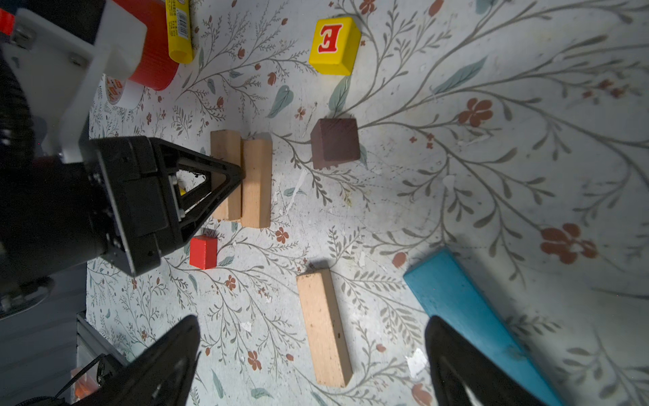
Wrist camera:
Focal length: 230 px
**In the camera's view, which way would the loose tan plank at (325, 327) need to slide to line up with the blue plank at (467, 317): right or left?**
right

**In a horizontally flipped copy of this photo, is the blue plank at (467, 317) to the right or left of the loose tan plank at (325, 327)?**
left

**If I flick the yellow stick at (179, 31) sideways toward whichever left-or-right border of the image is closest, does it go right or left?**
left

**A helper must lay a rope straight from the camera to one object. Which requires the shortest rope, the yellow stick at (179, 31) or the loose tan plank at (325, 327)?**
the loose tan plank

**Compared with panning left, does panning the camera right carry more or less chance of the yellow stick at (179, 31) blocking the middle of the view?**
less

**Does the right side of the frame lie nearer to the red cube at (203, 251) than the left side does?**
no

